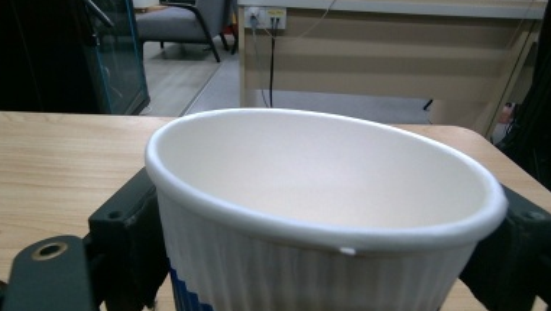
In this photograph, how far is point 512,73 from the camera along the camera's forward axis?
4.423ft

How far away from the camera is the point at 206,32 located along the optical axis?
2.985 meters

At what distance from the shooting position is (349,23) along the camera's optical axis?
1280mm

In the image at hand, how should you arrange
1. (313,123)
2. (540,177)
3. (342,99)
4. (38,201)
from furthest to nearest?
(342,99), (540,177), (38,201), (313,123)

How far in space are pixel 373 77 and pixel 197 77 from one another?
1.678 meters

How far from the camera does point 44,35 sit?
1100 mm

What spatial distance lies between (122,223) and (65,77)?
1.418 metres

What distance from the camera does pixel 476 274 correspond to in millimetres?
75

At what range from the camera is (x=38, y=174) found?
0.827 feet

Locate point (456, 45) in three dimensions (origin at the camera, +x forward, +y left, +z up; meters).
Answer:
(1.313, -0.763, 0.464)

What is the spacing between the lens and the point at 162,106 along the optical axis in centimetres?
206.9

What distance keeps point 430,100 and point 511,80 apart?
96.2 cm

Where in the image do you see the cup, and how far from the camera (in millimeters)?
(318, 180), 124 millimeters

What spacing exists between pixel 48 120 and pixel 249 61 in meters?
1.105

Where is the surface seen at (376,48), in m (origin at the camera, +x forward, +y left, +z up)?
(1.326, -0.429, 0.453)

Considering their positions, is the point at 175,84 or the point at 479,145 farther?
the point at 175,84

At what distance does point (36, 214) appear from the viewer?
211mm

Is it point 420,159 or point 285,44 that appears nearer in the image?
point 420,159
